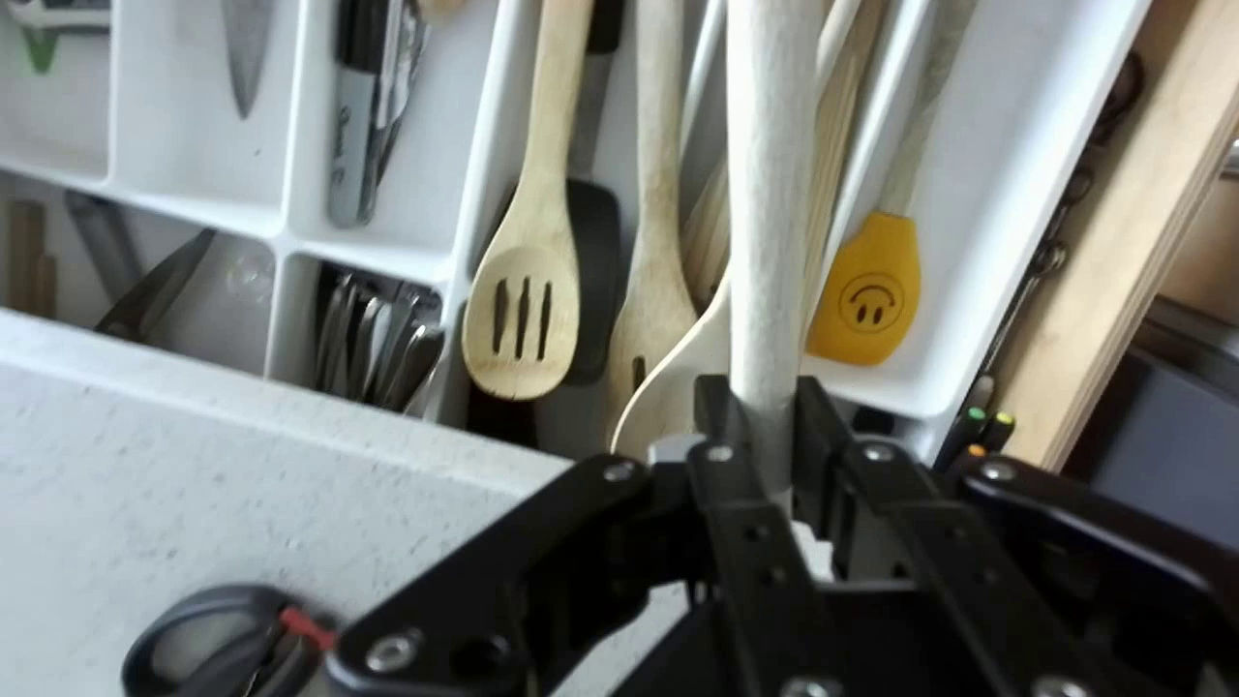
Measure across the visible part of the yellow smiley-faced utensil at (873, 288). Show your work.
True size ≈ 8.8 cm
Edge pixels: (848, 363), (899, 216)
Size in the image = √((899 − 848)² + (363 − 216)²) = 156 px
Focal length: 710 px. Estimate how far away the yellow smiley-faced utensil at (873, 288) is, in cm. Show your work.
Distance from the camera = focal length × true size ÷ size in the image = 710 × 8.8 ÷ 156 = 40.1 cm
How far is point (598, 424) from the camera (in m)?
0.39
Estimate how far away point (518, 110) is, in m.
0.35
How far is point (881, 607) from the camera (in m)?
0.09
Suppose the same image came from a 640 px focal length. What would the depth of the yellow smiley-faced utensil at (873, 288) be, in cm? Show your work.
Distance from the camera = focal length × true size ÷ size in the image = 640 × 8.8 ÷ 156 = 36.1 cm
